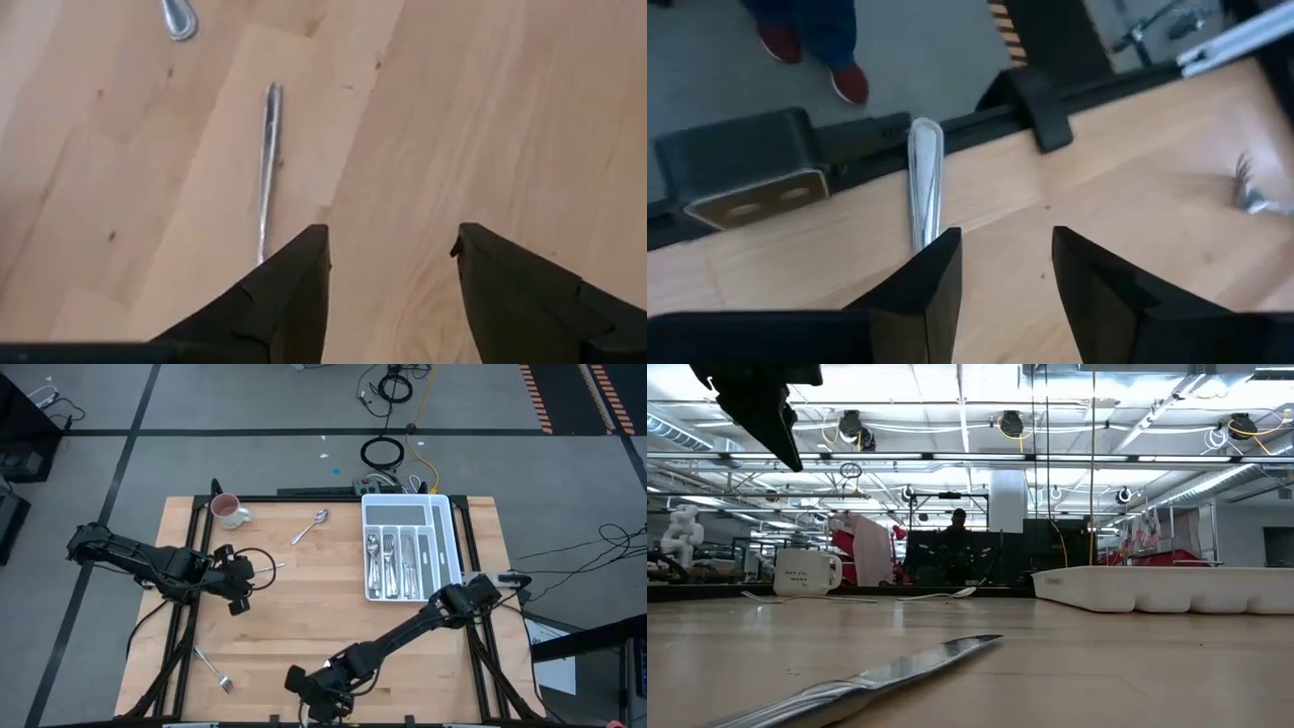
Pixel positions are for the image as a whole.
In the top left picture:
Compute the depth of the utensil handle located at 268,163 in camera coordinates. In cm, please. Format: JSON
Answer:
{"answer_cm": 28.7}
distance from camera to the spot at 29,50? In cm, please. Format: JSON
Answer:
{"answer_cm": 34.1}
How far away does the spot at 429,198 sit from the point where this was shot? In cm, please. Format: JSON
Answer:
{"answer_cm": 26.4}
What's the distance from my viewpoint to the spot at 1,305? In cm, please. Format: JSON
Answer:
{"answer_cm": 31.3}
